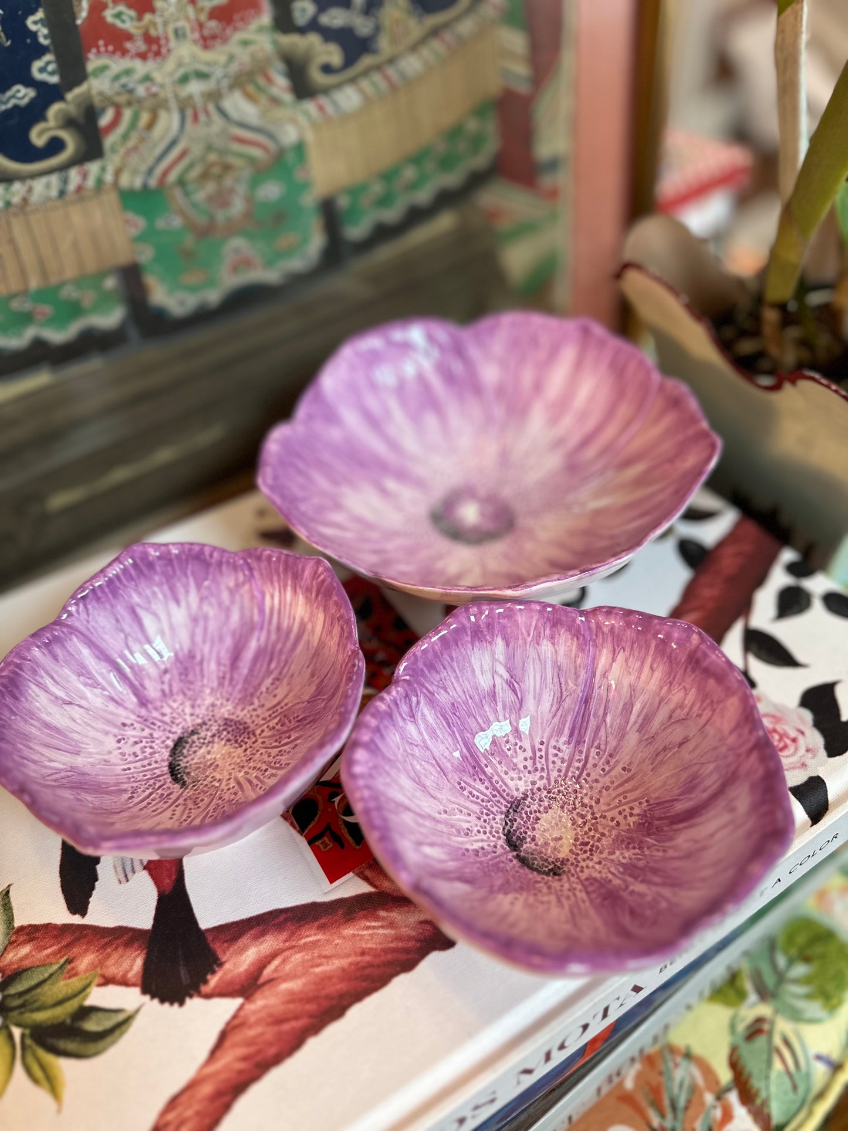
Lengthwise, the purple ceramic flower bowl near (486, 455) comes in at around 15.8cm.
